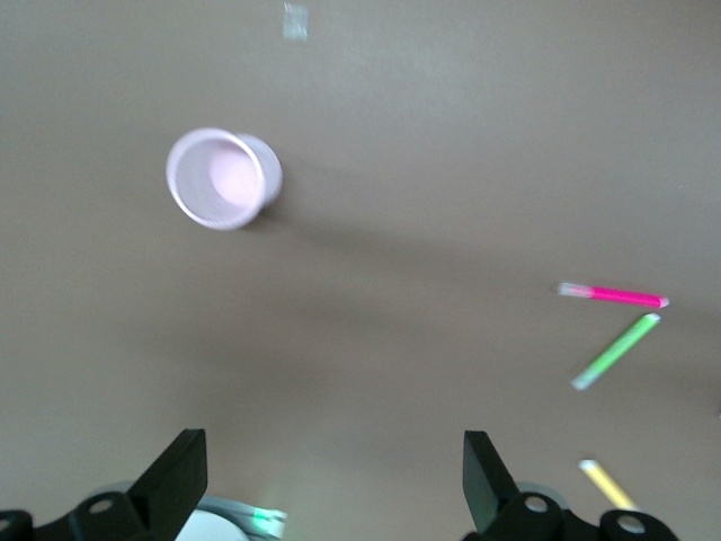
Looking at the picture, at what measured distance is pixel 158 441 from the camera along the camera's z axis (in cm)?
61.9

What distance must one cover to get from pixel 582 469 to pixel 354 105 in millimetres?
580

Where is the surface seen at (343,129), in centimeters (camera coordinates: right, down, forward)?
(-2.3, -16.2, 48.4)

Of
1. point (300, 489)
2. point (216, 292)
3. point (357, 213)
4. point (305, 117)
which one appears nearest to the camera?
point (305, 117)

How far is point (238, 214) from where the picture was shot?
0.454 m

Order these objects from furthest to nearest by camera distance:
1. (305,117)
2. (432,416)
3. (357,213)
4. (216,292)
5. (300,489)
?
(300,489), (432,416), (216,292), (357,213), (305,117)

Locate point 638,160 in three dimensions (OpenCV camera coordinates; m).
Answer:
(0.309, -0.129, 0.487)

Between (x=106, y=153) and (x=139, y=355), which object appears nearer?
(x=106, y=153)

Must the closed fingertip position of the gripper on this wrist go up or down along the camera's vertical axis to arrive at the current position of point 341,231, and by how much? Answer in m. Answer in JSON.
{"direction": "up", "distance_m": 0.114}

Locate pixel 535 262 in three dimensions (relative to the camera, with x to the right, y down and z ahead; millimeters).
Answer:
(207, -16, 525)

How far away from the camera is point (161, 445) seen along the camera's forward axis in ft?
2.041

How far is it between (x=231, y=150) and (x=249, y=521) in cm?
54.5

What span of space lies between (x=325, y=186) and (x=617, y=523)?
1.475ft

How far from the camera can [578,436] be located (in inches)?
23.65

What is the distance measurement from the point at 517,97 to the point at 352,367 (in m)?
0.378

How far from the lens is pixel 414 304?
1.791 ft

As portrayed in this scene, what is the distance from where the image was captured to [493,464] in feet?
0.405

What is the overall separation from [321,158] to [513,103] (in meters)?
0.218

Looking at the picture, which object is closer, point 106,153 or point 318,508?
point 106,153

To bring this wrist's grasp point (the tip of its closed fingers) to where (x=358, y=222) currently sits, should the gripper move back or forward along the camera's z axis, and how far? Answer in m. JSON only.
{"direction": "forward", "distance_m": 0.352}

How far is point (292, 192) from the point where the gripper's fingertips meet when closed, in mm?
385

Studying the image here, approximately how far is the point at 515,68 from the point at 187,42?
0.349 meters

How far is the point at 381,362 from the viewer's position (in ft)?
1.876

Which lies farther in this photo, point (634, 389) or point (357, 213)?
point (634, 389)

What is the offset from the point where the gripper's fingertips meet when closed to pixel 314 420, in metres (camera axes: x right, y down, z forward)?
(-0.058, 0.139, 0.438)

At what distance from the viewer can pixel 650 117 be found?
0.473 meters

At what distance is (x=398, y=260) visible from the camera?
52.9 cm
